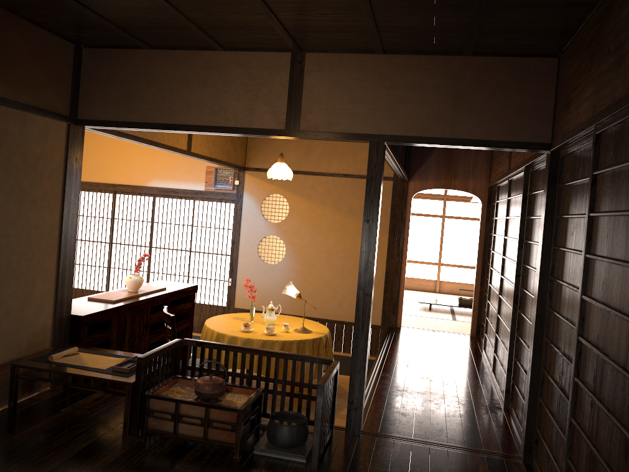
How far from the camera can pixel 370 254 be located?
12.3ft

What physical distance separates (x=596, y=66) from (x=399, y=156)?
119 inches

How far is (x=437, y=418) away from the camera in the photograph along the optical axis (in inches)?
167

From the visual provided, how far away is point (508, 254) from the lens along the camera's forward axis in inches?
203

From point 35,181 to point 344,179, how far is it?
4.54 meters

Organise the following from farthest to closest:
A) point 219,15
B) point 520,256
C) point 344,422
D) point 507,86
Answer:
point 344,422, point 520,256, point 507,86, point 219,15

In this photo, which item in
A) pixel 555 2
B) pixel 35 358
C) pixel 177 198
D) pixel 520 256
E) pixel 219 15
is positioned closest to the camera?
pixel 555 2

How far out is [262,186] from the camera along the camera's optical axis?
7949 mm

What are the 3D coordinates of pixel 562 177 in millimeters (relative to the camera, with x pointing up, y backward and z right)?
(366, -3421, 1544)

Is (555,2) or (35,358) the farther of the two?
(35,358)

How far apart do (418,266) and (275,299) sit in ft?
28.0

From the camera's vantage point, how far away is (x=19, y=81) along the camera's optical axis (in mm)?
3602

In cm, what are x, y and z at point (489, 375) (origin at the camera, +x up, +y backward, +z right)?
(-140, -559, 176)

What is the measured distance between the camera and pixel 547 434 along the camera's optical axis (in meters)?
3.28

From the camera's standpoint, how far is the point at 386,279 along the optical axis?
25.0 ft

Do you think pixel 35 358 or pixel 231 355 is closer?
pixel 35 358

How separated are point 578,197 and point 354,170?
4783 millimetres

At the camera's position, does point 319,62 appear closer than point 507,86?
No

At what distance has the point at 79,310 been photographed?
14.9 ft

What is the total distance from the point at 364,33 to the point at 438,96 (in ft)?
2.19

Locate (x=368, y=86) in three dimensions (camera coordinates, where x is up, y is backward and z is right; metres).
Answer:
(1.02, -3.73, 0.37)

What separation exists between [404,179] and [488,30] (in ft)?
12.9

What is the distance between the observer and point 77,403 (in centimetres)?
394
